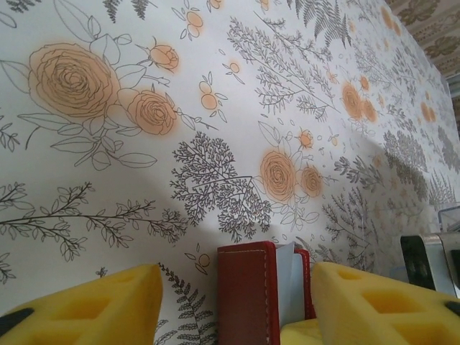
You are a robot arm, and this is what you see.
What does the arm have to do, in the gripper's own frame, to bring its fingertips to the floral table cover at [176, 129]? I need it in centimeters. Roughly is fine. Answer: left: 4cm, then up: 2cm, then forward: 9cm
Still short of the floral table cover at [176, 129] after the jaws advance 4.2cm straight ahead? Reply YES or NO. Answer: YES
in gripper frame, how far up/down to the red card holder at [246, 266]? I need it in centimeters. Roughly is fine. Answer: down: 3cm
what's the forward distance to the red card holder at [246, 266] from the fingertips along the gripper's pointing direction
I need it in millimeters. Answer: roughly 37mm
